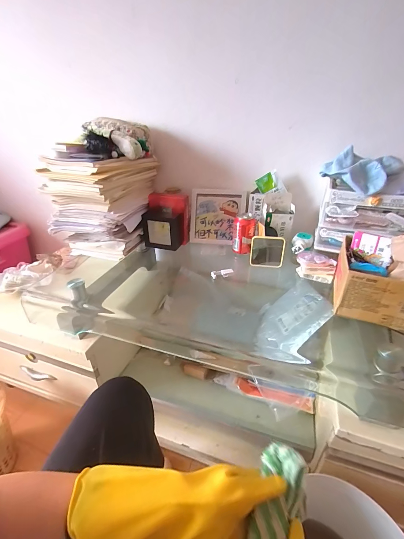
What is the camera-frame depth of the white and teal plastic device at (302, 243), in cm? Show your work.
Opposite edges: (298, 232), (298, 253)
True span parallel to the image plane ≈ 5.5 cm
Apparent span = 253 − 232 = 21 px
Focal length ≈ 260 px
Distance from the camera = focal length × true span ÷ apparent span = 260 × 5.5 ÷ 21 = 68.1 cm
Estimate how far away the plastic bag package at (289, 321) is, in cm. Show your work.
Opposite edges: (305, 280), (268, 359)
True span parallel to the image plane ≈ 26.2 cm
Apparent span = √((305 − 268)² + (359 − 280)²) = 87 px
Distance from the camera = focal length × true span ÷ apparent span = 260 × 26.2 ÷ 87 = 78.3 cm
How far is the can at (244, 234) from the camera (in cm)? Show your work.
Opposite edges: (246, 213), (241, 254)
True span parallel to the image plane ≈ 12.2 cm
Apparent span = √((246 − 241)² + (254 − 213)²) = 41 px
Distance from the camera = focal length × true span ÷ apparent span = 260 × 12.2 ÷ 41 = 77.4 cm
